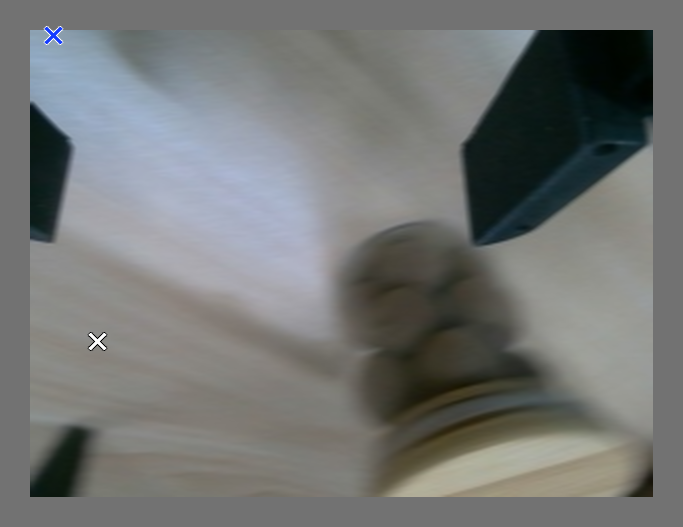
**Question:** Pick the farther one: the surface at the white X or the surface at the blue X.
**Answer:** The surface at the white X.

